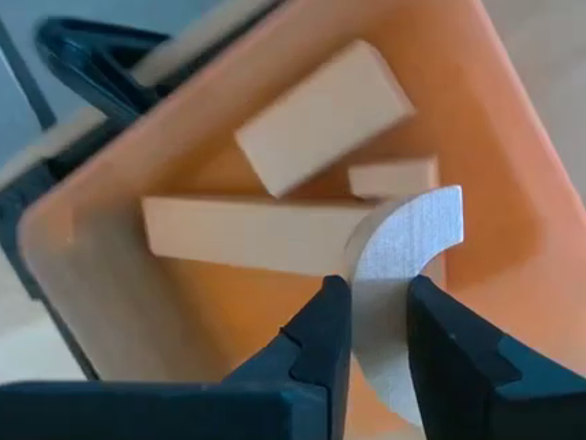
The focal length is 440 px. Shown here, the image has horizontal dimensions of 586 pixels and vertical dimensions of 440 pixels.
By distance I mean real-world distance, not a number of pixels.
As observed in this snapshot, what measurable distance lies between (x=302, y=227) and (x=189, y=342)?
0.09 m

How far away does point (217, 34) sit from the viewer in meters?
0.19

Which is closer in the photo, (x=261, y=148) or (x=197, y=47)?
(x=261, y=148)

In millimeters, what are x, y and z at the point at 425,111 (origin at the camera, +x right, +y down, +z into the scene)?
(54, -44, 174)

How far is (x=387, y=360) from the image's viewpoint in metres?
0.10

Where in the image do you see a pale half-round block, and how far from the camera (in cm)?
(403, 243), 10.2 cm

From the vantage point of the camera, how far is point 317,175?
0.18 metres

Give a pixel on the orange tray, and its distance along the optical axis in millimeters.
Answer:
(523, 181), 167 millimeters

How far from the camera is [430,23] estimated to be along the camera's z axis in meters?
0.16

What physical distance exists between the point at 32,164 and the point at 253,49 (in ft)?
0.56

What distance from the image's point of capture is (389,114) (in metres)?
0.15

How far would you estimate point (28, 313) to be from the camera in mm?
296

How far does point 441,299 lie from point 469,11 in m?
0.12

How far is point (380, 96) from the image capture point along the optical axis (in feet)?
0.49

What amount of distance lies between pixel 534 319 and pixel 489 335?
131 millimetres

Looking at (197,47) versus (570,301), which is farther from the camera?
(197,47)

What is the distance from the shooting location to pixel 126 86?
194 mm

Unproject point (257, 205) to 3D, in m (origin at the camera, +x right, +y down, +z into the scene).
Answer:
(-0.014, -0.006, 0.188)

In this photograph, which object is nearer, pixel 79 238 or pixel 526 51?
pixel 526 51
